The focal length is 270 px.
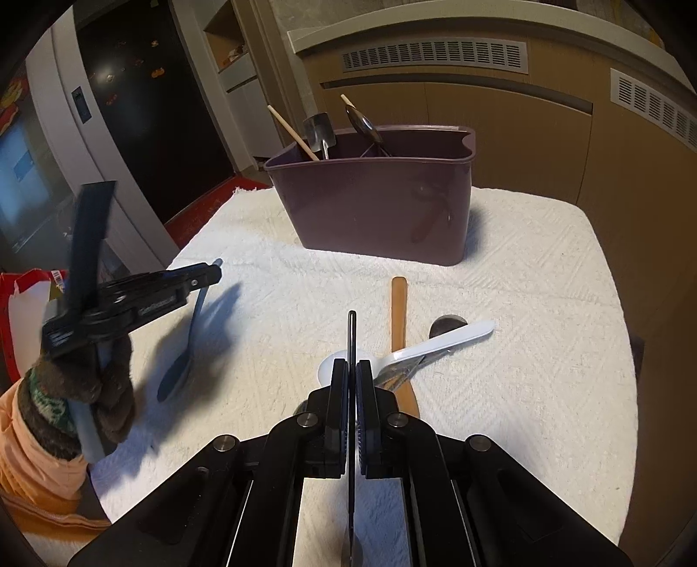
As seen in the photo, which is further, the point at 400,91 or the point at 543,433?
the point at 400,91

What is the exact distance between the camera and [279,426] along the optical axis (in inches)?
3.04

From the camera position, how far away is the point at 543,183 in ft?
1.614

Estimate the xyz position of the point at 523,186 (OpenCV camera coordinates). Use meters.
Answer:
(0.449, -0.283, 0.546)

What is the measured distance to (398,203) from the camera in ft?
0.668

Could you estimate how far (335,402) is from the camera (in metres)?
0.092

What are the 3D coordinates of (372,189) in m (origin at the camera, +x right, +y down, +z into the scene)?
(0.018, -0.085, 0.202)

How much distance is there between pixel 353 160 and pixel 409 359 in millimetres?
152

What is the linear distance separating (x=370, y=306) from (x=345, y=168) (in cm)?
11.6

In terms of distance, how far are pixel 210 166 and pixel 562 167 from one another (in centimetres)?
243.1

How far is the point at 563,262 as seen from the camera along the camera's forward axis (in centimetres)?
20.5

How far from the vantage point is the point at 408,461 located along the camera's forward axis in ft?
0.208

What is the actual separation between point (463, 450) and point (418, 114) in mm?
814

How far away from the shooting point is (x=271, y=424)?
6.98 inches

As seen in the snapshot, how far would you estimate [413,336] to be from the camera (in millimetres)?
200

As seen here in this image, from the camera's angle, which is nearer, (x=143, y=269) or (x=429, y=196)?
(x=429, y=196)

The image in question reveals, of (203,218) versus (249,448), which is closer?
(249,448)
